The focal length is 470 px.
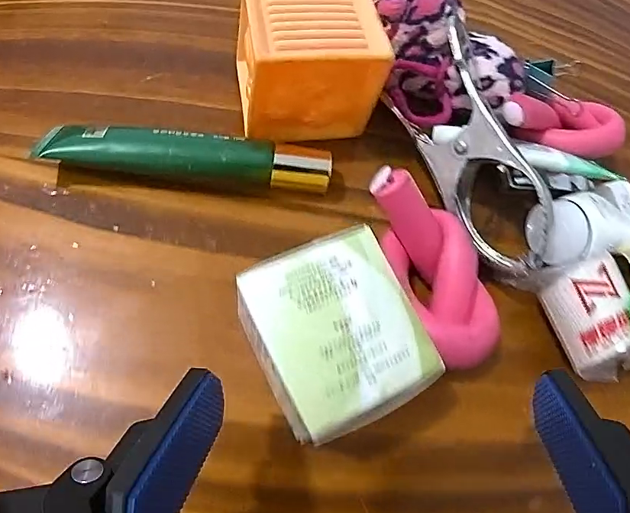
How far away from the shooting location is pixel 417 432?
165 mm

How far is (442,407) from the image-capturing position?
0.170 meters

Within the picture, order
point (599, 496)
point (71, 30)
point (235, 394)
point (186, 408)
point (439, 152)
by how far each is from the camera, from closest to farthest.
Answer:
1. point (599, 496)
2. point (186, 408)
3. point (235, 394)
4. point (439, 152)
5. point (71, 30)

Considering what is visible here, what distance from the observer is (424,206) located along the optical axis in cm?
16.5

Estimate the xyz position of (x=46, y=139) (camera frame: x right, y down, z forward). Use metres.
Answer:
(-0.117, -0.048, 0.174)

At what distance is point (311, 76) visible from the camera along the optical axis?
0.165m

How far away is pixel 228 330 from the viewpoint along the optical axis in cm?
16.9

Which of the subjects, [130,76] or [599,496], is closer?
[599,496]

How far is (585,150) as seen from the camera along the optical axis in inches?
7.91

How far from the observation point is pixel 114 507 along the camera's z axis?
7.0cm

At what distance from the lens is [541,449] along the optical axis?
0.167m

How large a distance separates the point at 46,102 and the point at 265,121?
113mm

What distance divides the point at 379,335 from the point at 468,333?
0.139 feet

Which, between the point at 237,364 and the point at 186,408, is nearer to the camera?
the point at 186,408

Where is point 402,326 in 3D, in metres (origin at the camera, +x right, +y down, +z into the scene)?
(0.025, 0.020, 0.132)

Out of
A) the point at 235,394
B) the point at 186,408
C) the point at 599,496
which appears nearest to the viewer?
the point at 599,496

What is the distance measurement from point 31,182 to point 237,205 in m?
0.095

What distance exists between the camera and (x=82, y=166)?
184 millimetres

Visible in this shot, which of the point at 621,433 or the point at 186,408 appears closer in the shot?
the point at 621,433

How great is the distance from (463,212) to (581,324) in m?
0.068

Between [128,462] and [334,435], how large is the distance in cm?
6.3

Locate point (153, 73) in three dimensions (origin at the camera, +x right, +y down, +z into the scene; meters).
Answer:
(-0.081, -0.088, 0.209)

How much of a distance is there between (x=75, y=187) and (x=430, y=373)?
0.516 ft
